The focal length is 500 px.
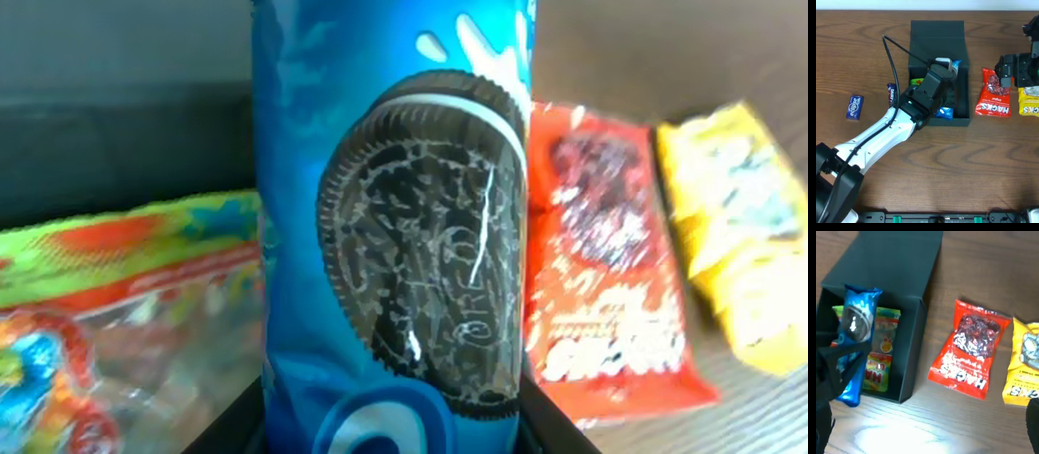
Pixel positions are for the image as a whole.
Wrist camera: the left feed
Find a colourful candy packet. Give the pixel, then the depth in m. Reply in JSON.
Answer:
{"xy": [68, 314], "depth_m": 0.166}

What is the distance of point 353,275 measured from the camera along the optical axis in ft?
0.202

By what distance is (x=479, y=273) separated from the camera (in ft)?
0.210

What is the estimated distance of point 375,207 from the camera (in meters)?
0.061

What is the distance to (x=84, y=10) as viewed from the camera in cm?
16.1

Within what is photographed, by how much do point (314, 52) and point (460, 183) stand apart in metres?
0.024

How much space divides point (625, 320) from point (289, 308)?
23.1 cm

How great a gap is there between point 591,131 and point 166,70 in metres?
0.210

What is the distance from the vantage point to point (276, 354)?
0.218 feet

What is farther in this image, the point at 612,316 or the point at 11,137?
the point at 612,316

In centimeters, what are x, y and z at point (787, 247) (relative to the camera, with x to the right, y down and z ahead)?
(22.9, 1.2, 29.9)

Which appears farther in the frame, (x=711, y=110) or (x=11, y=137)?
(x=711, y=110)

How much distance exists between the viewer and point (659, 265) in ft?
0.883

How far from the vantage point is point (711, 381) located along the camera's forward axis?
29.3 cm

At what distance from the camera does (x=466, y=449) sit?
0.065m

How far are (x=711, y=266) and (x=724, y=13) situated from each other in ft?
0.795

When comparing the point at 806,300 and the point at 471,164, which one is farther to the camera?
the point at 806,300

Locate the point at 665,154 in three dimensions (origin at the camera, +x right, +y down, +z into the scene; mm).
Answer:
(158, -44, 303)
